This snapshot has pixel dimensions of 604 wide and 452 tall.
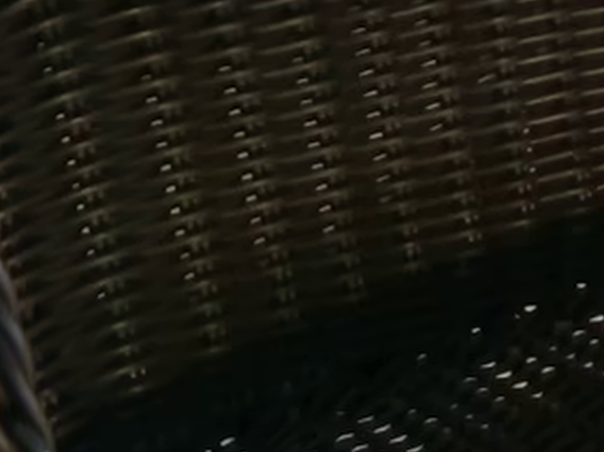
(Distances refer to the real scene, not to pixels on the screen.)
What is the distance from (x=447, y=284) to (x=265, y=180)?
66mm

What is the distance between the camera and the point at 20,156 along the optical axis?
25.0 cm

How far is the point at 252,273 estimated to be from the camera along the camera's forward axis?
287 mm

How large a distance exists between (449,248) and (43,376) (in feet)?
0.393

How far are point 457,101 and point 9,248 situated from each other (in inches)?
5.12

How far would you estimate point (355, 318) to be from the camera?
0.305 m

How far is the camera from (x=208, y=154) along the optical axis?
275 millimetres

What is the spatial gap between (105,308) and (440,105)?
10.8 centimetres

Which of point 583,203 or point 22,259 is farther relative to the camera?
point 583,203

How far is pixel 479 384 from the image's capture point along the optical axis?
0.992 feet

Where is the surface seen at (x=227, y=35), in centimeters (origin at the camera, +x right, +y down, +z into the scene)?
(-1.8, -4.7, 27.1)

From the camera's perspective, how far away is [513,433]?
0.930 feet

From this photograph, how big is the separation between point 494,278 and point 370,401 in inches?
2.20

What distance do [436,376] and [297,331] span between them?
0.041 m

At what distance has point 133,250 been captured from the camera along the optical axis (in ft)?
0.883

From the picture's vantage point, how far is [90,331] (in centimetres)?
26.7

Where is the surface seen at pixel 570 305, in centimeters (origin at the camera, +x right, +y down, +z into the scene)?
(7.7, 2.3, 33.1)

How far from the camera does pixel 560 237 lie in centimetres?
33.4

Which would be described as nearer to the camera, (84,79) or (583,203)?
(84,79)

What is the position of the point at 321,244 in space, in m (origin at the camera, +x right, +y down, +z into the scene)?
(0.005, 0.005, 0.296)
